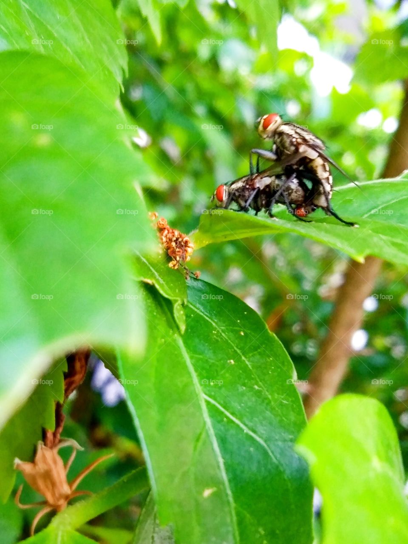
Operator: Tell me if the mating fly pair is wider than 1 inch. (Y/N)
Robot: N
Operator: how far away is the mating fly pair from the camera in this shot
Robot: 2.6 inches
